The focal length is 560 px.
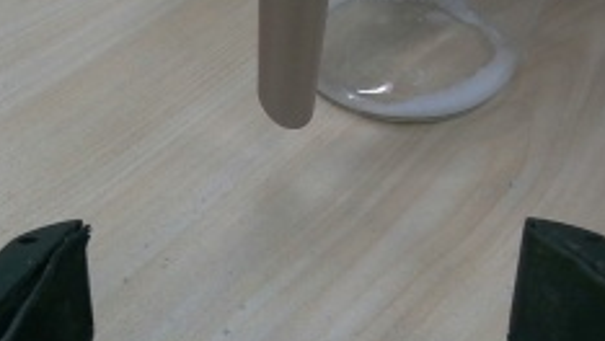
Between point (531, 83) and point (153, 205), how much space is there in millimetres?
137

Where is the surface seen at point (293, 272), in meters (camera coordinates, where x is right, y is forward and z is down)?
(-0.003, 0.151, 0.028)

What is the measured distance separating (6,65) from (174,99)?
6.6 cm

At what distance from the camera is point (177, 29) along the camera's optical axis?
0.22 m

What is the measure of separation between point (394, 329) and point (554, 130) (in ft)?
0.30

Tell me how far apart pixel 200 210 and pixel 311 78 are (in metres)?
0.05

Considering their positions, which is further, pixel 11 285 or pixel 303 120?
pixel 303 120

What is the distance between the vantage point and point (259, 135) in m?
0.18

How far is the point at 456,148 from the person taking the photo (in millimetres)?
184

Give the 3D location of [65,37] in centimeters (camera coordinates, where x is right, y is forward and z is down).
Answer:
(-9.0, 21.1, -5.1)

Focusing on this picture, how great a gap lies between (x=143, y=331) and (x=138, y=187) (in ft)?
0.16

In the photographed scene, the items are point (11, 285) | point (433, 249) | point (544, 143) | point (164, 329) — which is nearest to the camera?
point (11, 285)

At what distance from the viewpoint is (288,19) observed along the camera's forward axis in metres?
0.13

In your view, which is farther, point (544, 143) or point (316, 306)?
point (544, 143)

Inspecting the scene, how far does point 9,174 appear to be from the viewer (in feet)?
0.55

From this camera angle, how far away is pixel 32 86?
193 mm

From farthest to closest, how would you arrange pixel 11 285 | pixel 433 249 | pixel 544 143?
1. pixel 544 143
2. pixel 433 249
3. pixel 11 285

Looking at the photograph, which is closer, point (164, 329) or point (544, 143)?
point (164, 329)

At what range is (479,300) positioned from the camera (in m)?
0.15

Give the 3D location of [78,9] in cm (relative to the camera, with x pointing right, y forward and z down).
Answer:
(-9.0, 22.2, -6.5)

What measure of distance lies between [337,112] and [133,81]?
73 mm

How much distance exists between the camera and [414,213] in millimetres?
166

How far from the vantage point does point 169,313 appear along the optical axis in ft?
0.46
